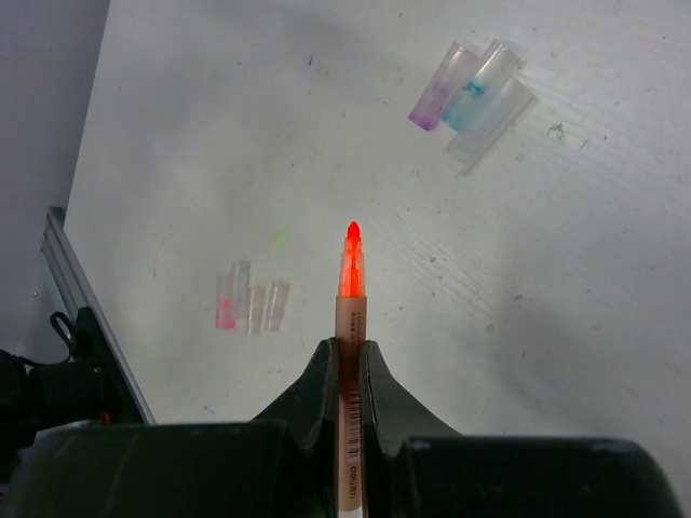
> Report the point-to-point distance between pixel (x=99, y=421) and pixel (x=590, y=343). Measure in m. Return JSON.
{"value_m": 0.466}
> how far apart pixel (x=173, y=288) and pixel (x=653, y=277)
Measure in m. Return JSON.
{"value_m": 0.348}
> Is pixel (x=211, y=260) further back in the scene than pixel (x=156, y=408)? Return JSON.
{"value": false}
